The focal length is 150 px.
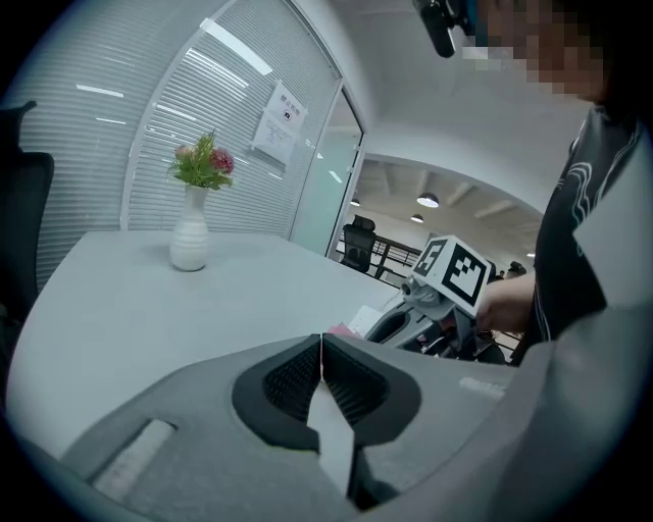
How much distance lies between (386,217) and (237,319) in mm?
4123

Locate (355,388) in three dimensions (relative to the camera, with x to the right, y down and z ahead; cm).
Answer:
(1.6, 7.1, 6.8)

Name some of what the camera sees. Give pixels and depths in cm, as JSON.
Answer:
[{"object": "white vase", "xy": [191, 241], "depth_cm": 29.2}, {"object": "paper sheet", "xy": [281, 124], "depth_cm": 79.2}]

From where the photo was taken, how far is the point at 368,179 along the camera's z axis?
3892 millimetres

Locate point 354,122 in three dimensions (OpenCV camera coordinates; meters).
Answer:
(0.393, -1.860, 1.667)

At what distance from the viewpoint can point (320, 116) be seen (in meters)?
1.052

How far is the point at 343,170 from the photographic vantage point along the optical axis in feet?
6.315

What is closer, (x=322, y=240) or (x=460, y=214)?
(x=322, y=240)

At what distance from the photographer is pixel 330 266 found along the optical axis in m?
0.736

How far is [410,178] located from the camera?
10.795ft

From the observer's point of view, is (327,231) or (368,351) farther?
(327,231)

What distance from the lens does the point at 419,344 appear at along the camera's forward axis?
142 millimetres

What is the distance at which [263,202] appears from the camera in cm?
96.4

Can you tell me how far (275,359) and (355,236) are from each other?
2.015m

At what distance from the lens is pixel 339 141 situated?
1.585 m

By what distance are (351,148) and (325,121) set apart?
3.001 ft

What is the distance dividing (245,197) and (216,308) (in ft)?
2.620

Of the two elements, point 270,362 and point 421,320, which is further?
point 421,320
